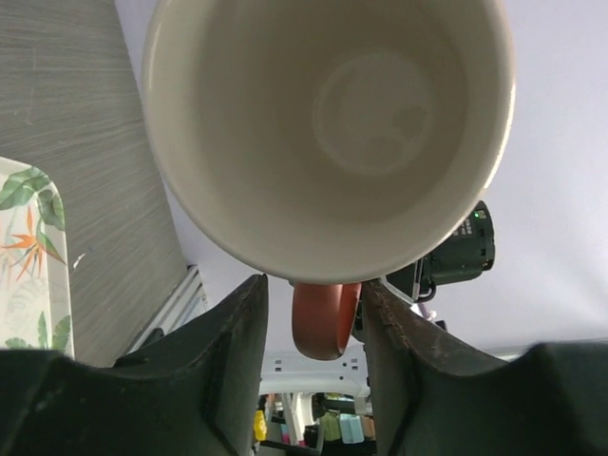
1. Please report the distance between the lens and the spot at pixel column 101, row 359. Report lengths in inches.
21 inches
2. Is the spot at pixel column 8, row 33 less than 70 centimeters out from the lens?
yes
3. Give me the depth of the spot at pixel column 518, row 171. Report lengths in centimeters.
72 centimeters
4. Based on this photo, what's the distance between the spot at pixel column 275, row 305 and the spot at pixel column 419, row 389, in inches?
33 inches
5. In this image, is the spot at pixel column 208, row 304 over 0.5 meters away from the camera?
yes
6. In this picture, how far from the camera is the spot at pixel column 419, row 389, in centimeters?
6 centimeters
